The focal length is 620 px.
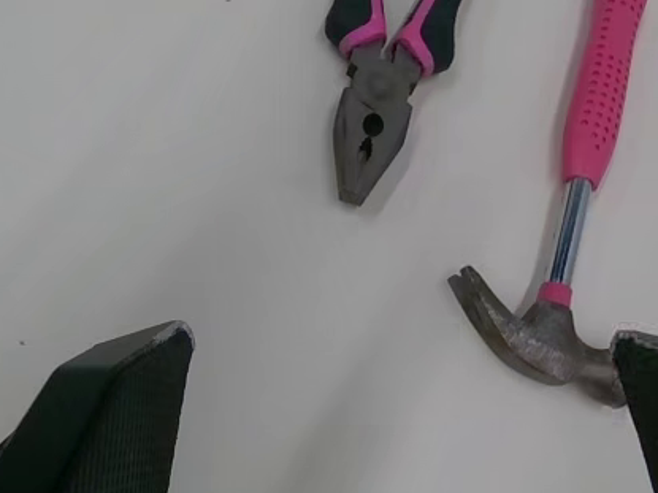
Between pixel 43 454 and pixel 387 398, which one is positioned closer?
pixel 43 454

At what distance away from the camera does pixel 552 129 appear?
0.24 m

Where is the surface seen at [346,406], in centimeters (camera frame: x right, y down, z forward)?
(0.6, 5.3, 20.0)

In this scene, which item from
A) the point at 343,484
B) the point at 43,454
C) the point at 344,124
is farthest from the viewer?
the point at 344,124

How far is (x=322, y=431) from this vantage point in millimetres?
196

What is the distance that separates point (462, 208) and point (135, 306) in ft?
0.39

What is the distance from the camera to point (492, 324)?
209mm

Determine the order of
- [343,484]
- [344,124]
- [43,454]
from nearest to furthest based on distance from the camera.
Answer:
[43,454] → [343,484] → [344,124]

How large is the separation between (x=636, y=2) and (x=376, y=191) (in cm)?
13.6

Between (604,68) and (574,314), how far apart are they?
3.84 inches

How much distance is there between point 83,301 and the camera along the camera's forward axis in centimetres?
19.7

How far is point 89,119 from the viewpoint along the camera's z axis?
0.708 ft

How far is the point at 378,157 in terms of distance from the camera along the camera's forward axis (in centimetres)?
22.0

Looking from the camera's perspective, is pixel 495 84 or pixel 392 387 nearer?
pixel 392 387

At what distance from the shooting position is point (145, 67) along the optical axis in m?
0.23

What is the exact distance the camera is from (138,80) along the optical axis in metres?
0.22

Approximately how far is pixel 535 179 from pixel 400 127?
0.06 metres

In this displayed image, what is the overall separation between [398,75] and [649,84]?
0.366ft

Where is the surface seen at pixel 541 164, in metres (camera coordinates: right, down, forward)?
(0.082, -0.031, 0.238)

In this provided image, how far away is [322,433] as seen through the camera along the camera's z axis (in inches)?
7.72

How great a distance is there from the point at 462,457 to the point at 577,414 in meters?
0.04

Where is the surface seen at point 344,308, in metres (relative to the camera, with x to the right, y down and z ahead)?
(0.005, 0.021, 0.210)

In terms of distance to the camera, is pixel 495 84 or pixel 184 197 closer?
pixel 184 197
